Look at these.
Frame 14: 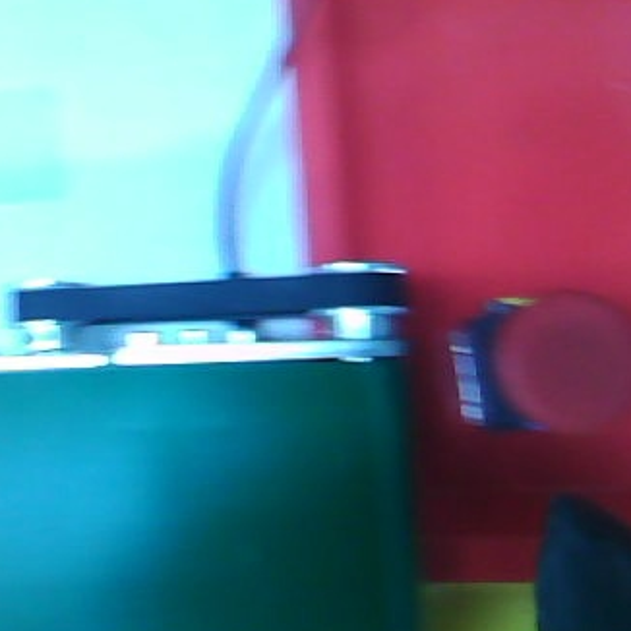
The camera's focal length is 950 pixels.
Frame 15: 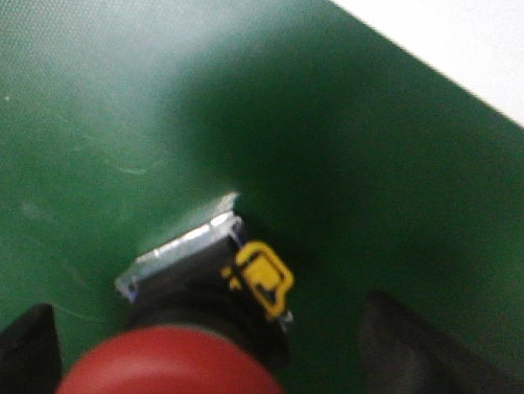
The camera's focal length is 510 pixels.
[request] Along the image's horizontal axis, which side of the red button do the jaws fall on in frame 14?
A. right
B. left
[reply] B
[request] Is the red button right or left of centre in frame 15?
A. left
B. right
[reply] A
